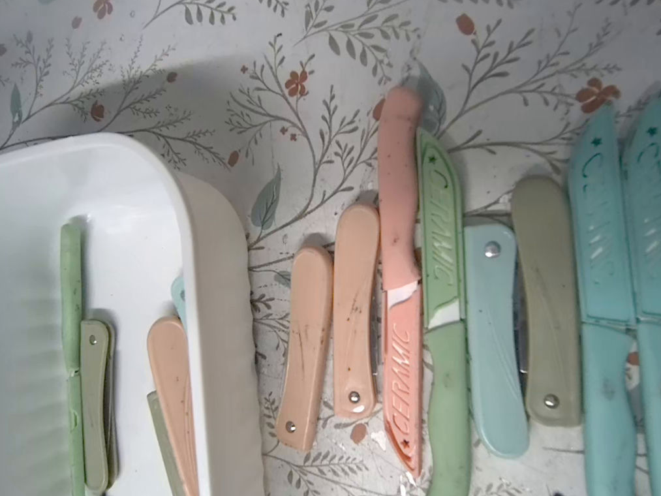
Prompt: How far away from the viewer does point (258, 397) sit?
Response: The distance from the camera to point (258, 397) is 24.0cm.

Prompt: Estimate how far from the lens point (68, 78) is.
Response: From where the picture was taken, point (68, 78) is about 29.2cm away.

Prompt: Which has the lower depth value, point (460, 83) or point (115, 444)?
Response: Of point (460, 83) and point (115, 444), the shallower in depth is point (460, 83).

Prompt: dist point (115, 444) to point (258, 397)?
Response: The vector from point (115, 444) to point (258, 397) has a length of 10.7cm.

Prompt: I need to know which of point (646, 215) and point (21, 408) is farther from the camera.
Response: From the camera's viewpoint, the farther of point (646, 215) and point (21, 408) is point (21, 408).

